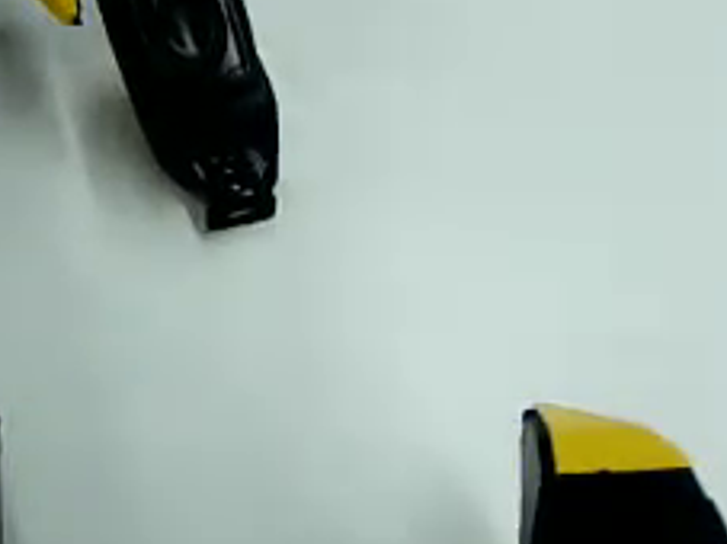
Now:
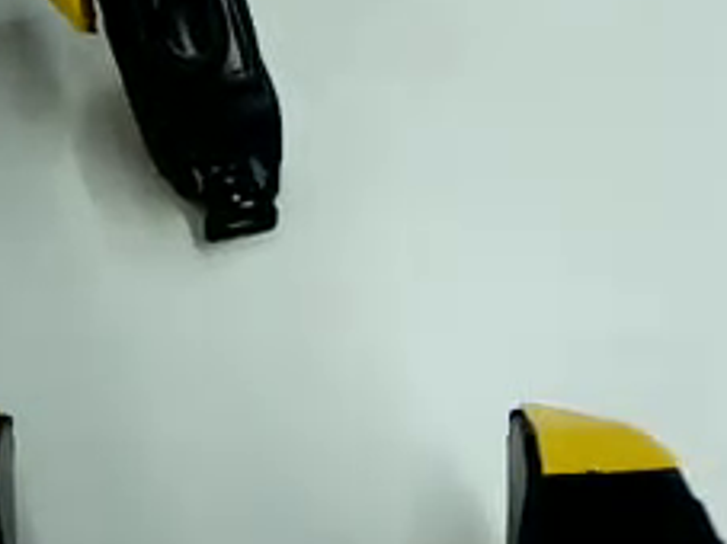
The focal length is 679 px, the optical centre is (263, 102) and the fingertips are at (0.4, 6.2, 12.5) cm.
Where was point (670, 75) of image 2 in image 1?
[655, 67]
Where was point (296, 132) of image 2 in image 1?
[292, 127]
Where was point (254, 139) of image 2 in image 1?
[253, 132]
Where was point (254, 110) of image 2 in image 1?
[252, 105]
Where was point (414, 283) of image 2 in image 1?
[408, 271]
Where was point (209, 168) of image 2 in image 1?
[209, 159]
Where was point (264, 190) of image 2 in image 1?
[262, 180]
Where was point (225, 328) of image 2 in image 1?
[222, 324]
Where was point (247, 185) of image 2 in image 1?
[246, 175]
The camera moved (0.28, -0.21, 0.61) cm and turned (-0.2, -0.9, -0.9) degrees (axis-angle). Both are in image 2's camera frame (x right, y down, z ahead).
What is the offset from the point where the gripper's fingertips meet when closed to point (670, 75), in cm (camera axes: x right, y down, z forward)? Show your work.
Match in image 1: (655, 67)
Lens distortion: too large to triangulate
Depth ~ 23.5 cm
Right of the camera ~ 16.2 cm
Down from the camera ~ -1.1 cm
Offset = (right, down, depth) - fingertips = (16.2, -1.1, 23.5) - (0.4, 6.2, 12.5) = (15.8, -7.3, 11.0) cm
Would closing now pinch that exact spot? no
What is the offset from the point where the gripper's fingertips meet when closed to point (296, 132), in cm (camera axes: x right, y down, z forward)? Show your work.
Match in image 1: (292, 127)
Lens distortion: small
With the camera's turn undone = (292, 127) rotated by (0.2, 0.9, 0.9) degrees = (302, 125)
Parallax in y = 125 - 132 = -7 px, too small to triangulate
Depth ~ 24.8 cm
Right of the camera = (x - centre x) * depth / focal length = (296 - 263) * 24.8 / 679 = 1.2 cm
Down from the camera = (y - centre y) * depth / focal length = (132 - 102) * 24.8 / 679 = 1.1 cm
Offset = (right, down, depth) - fingertips = (1.2, 1.1, 24.8) - (0.4, 6.2, 12.5) = (0.8, -5.1, 12.3) cm
Would closing now pinch that exact spot? no
